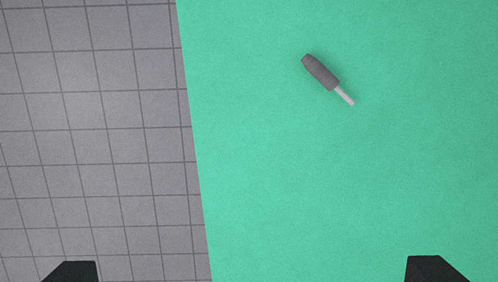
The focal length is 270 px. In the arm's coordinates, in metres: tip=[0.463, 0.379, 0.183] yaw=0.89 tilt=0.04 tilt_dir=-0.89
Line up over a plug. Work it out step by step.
Plug: at (325, 77)
Going straight down, the gripper lands at: (251, 149)
Gap right in the picture: about 0.048 m
Gap up in the picture: about 0.049 m
Picture right, in the arm's axes = (cos(yaw), sin(yaw)) = (cos(0.89), sin(0.89)) = (0.629, 0.777)
Picture up, in the arm's axes = (-sin(yaw), cos(yaw)) = (-0.777, 0.629)
Move = gap right * picture right + gap up * picture up = 0.048 * (0.629, 0.777) + 0.049 * (-0.777, 0.629) = (-0.008, 0.068) m
Goal = tip + move = (0.463, 0.379) + (-0.008, 0.068) = (0.455, 0.447) m
Length of the move = sqrt((-0.008)^2 + 0.068^2) = 0.068 m
Lined up before the move (within 0.02 m)? 0.068 >= 0.02, so no
